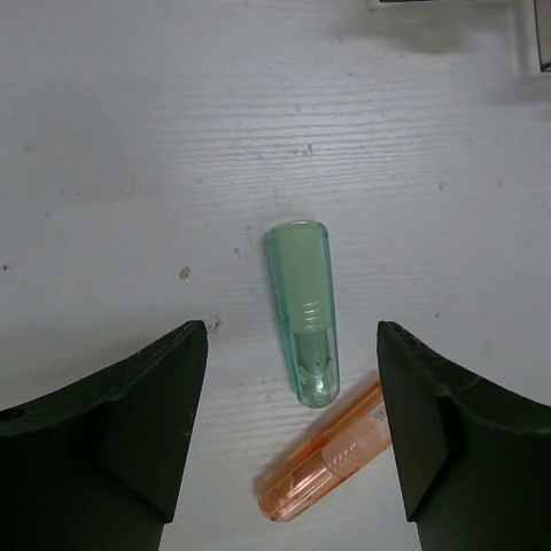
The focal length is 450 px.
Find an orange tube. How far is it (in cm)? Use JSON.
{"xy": [357, 435], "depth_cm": 20.6}
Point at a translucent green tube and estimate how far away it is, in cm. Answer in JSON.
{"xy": [296, 243], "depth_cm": 19.6}
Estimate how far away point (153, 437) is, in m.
0.098
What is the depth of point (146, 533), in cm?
9.4
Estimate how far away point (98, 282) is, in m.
0.187
